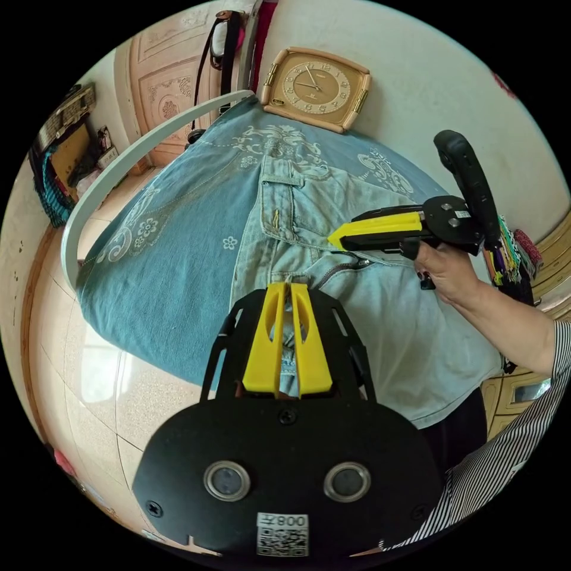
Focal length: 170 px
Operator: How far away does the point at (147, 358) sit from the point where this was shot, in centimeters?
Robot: 21
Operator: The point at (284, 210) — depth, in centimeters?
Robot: 29
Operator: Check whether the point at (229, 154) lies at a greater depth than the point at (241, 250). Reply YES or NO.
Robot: YES
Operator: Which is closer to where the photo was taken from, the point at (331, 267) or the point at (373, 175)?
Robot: point at (331, 267)
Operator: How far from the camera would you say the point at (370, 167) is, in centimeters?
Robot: 52
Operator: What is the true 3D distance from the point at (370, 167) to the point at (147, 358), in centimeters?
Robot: 90
